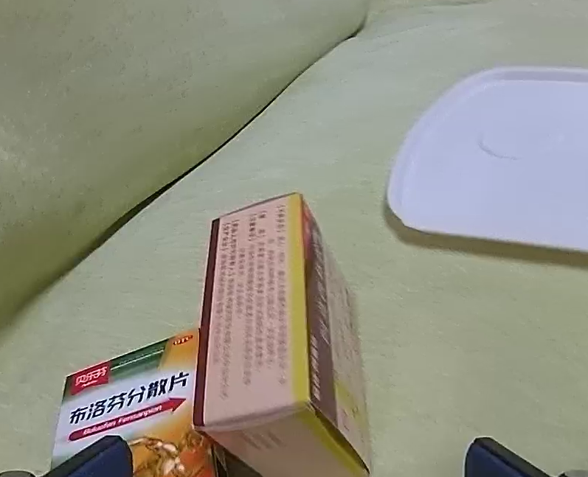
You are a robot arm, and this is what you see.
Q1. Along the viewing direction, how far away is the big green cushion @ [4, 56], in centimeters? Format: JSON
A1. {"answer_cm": 35.0}

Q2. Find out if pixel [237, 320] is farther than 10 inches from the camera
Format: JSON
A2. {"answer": false}

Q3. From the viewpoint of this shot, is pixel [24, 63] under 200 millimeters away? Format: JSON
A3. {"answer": false}

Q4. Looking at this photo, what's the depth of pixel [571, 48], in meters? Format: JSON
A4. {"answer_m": 0.484}

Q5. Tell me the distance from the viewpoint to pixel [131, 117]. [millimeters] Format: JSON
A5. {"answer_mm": 443}

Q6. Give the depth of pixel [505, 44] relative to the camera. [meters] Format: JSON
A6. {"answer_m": 0.531}

